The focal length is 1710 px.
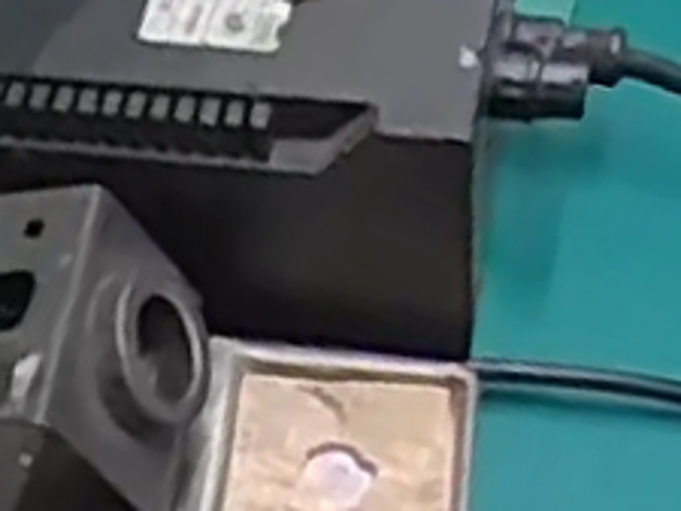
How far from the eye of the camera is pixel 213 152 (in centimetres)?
40.2

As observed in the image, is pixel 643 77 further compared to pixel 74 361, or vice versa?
pixel 643 77

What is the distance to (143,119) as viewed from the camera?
399 millimetres

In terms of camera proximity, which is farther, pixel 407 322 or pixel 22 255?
pixel 407 322

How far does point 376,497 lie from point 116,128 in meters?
0.109

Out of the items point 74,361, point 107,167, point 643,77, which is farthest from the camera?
point 643,77

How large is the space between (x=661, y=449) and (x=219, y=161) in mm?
135

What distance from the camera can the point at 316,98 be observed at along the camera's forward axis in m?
0.391

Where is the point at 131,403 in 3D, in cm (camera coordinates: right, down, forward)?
(-4.6, 3.3, 37.7)

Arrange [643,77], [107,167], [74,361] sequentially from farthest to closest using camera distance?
1. [643,77]
2. [107,167]
3. [74,361]

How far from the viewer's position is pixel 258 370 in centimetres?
44.0

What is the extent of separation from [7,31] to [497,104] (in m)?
0.127

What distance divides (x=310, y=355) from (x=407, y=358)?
0.080ft

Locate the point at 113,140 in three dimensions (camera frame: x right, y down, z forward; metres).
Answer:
(-0.054, -0.027, 0.405)

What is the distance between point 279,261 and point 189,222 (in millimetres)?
25

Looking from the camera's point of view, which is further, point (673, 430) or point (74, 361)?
point (673, 430)

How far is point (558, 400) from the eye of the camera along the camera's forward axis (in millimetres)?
443

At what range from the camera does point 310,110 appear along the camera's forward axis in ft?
1.292

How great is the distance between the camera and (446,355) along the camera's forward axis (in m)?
0.445

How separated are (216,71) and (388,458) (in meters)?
0.105

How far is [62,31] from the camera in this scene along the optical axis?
0.408 meters

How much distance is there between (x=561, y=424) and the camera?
0.442 m

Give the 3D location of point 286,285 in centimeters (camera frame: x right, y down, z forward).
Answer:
(-1.4, 0.8, 43.5)
